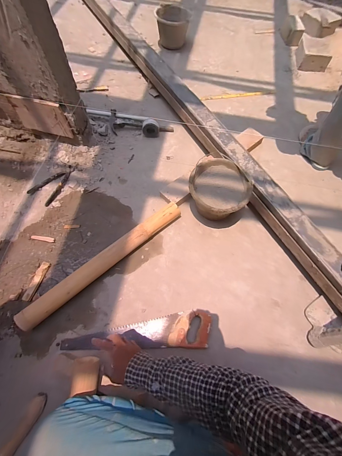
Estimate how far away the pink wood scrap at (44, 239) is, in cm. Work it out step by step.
Opposite edges: (30, 236), (55, 241)
Actual size: about 10.0 cm
Apparent size = sqrt((55 - 30)^2 + (241 - 236)^2) = 25 px
Focal length: about 220 px
Distance from the camera = focal length * actual size / apparent size = 220 * 10.0 / 25 = 88.0 cm
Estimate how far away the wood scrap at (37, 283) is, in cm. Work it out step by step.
Opposite edges: (46, 262), (25, 301)
Actual size: about 16.5 cm
Apparent size = sqrt((46 - 25)^2 + (301 - 262)^2) = 44 px
Distance from the camera = focal length * actual size / apparent size = 220 * 16.5 / 44 = 82.5 cm
